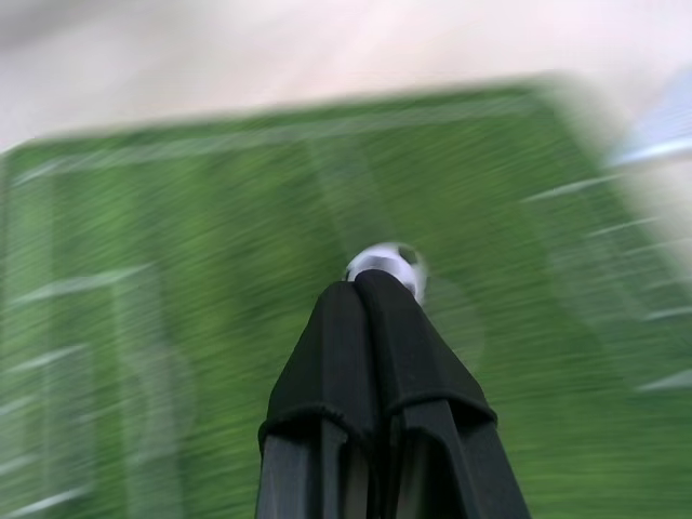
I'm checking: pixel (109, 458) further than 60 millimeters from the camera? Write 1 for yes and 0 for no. 1
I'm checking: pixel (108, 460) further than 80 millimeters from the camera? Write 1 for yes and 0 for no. 1
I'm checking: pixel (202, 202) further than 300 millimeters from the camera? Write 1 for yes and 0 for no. 0
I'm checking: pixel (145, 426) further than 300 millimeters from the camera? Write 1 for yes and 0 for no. 0
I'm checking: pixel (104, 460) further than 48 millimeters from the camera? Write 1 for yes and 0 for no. 1
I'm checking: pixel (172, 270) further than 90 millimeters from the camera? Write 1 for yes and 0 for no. 1
